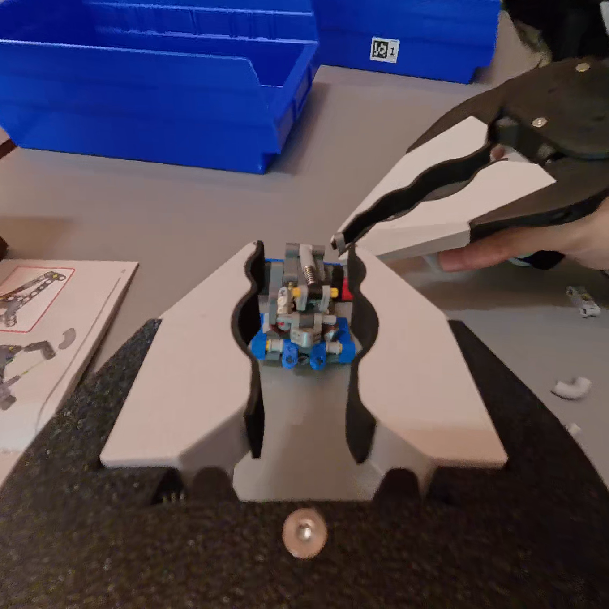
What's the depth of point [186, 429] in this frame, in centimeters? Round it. about 7 cm
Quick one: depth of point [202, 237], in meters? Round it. about 0.29 m
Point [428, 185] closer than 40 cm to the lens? yes
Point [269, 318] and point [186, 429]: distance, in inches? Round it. about 5 in
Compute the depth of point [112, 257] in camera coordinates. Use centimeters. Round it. about 27 cm
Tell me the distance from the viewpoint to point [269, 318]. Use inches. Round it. about 8 in
